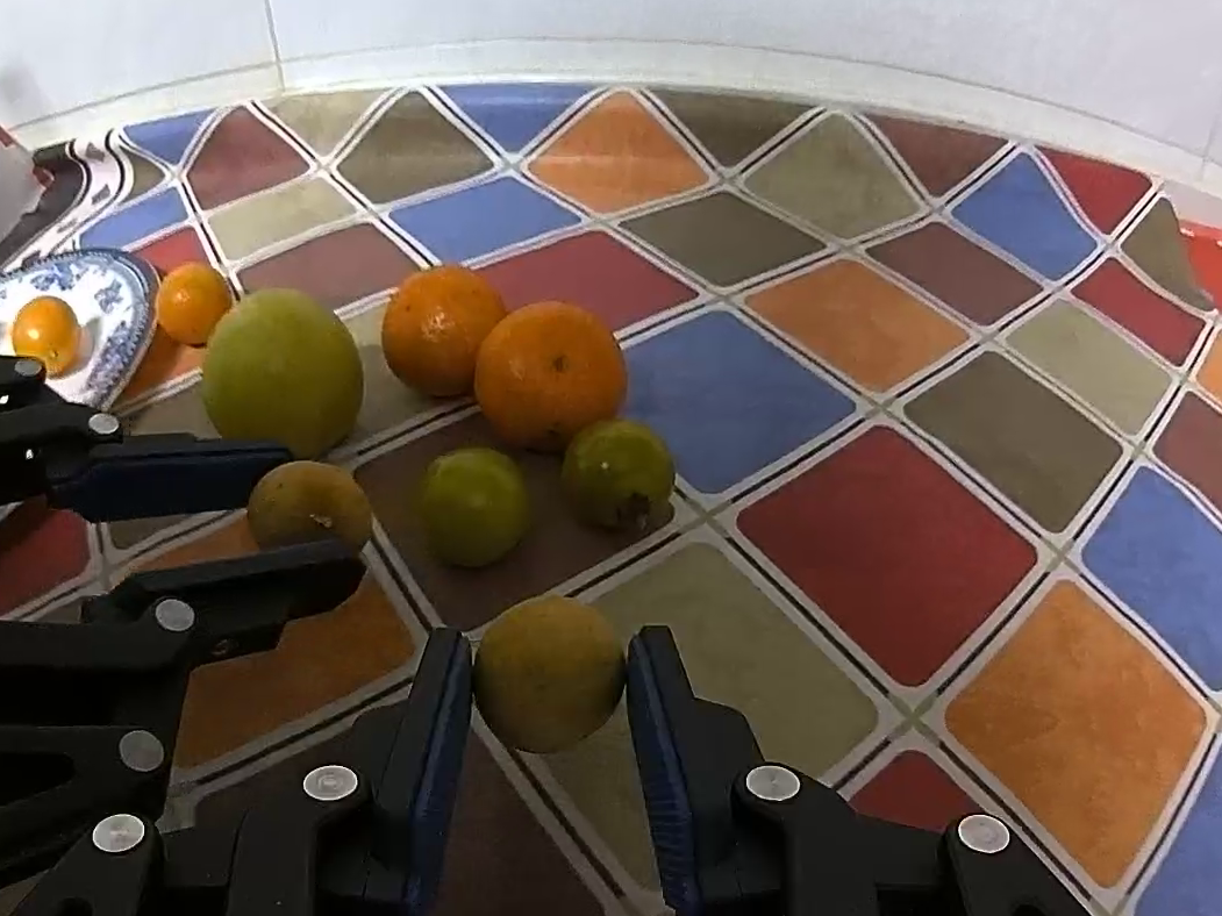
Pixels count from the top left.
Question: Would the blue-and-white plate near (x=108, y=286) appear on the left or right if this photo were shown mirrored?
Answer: right

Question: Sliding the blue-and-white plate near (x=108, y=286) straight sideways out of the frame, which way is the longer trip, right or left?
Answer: right

